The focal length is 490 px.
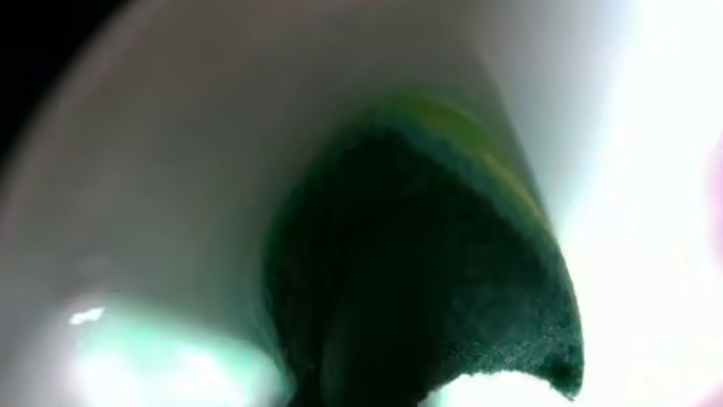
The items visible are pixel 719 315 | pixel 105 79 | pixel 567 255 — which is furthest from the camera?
pixel 719 315

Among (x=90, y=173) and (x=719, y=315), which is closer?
(x=90, y=173)

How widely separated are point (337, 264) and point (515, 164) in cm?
3.8

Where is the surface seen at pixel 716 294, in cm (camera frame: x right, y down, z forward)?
(8.8, 2.3, 12.0)

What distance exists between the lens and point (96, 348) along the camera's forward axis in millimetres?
84

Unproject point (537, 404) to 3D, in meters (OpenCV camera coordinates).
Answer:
(0.046, 0.052, 0.124)

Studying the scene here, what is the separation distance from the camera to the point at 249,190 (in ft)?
0.27

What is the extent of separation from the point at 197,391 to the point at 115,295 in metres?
0.03

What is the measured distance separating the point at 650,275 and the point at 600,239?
2.0cm

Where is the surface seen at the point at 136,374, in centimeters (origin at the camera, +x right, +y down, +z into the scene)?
(-4.2, 3.2, 8.8)

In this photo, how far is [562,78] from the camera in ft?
0.28

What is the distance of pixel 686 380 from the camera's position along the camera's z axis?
0.13 meters

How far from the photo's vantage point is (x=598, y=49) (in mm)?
84

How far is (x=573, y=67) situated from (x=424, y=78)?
26mm

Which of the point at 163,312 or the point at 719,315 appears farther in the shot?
the point at 719,315

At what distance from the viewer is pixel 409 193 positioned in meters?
0.09

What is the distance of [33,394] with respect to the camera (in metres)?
0.08

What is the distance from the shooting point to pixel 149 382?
0.09 m

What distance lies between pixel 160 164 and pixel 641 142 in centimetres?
8.7

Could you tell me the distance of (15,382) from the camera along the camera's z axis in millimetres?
82

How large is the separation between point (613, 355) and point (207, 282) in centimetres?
10.2

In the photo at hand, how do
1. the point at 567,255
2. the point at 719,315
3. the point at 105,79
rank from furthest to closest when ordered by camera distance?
the point at 719,315, the point at 567,255, the point at 105,79

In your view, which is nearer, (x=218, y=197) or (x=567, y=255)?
(x=218, y=197)
